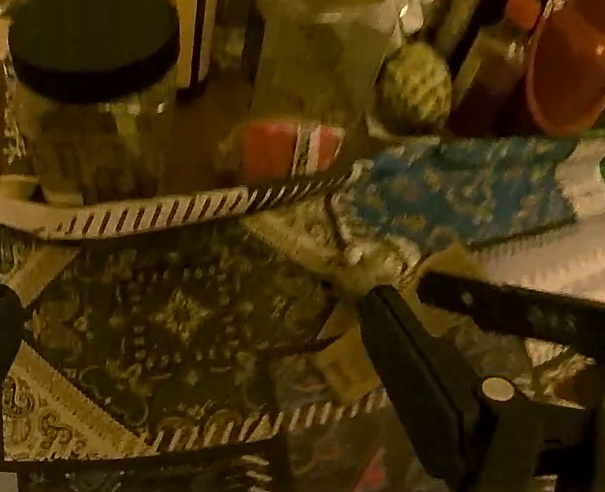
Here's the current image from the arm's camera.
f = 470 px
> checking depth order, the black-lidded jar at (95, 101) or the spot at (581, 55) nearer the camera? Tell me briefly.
That would be the black-lidded jar.
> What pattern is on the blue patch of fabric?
Pale paisley-like swirls
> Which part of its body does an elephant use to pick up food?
An elephant uses its trunk to pick up food.
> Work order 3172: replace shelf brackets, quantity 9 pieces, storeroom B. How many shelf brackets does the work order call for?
9 pieces
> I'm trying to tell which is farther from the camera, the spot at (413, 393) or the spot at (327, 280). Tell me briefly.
It's the spot at (327, 280).
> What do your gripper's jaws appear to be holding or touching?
A bit of the cloth
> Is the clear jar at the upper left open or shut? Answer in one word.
Shut
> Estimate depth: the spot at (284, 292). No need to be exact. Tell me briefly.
About 0.30 meters.
